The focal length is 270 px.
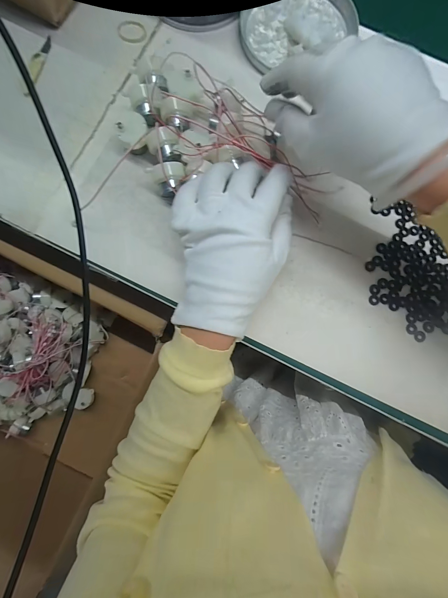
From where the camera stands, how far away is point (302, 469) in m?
0.221

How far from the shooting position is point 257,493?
19.5 centimetres

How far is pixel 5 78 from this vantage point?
0.933ft

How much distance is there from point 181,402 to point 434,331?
25.8 centimetres

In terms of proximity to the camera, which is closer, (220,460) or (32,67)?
(220,460)

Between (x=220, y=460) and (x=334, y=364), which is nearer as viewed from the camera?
(x=220, y=460)

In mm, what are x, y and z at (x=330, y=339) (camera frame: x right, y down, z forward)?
(106, 41, 266)

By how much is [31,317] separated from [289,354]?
411 mm

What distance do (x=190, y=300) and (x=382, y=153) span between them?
17.0cm

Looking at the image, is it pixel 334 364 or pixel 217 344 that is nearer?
pixel 217 344

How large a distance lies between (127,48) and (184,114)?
117mm

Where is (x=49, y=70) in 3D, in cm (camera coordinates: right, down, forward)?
(-19.2, -25.1, 29.1)

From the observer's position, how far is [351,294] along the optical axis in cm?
27.1

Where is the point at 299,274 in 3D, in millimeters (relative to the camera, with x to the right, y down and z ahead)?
(77, -25, 271)

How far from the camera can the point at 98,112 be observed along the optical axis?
28.8 cm

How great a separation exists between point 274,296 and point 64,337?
35.7 cm

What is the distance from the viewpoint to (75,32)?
30.0cm

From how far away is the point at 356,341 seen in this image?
0.266m

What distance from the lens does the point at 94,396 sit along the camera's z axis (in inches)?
18.30

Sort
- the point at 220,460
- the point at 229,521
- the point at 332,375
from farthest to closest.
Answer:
the point at 332,375, the point at 220,460, the point at 229,521

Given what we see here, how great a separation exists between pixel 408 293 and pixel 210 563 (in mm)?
280

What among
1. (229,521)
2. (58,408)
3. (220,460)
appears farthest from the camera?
(58,408)

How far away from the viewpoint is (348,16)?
0.303 m
